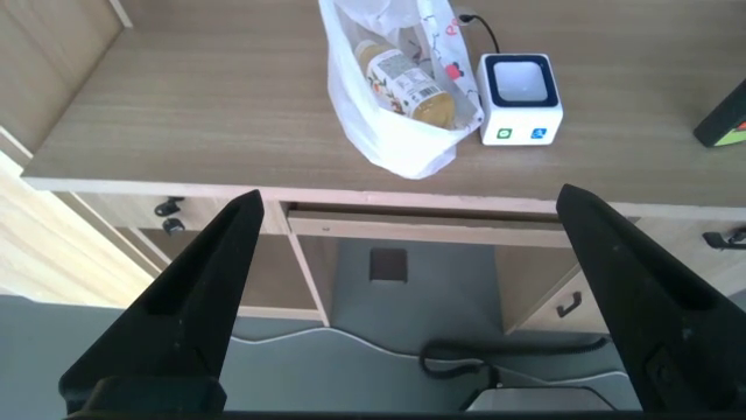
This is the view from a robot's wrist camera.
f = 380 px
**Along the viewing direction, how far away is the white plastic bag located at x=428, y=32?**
53.3 centimetres

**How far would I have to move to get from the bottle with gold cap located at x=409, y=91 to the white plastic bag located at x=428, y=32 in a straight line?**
11.6 centimetres

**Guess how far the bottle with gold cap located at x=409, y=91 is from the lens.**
48.4 centimetres

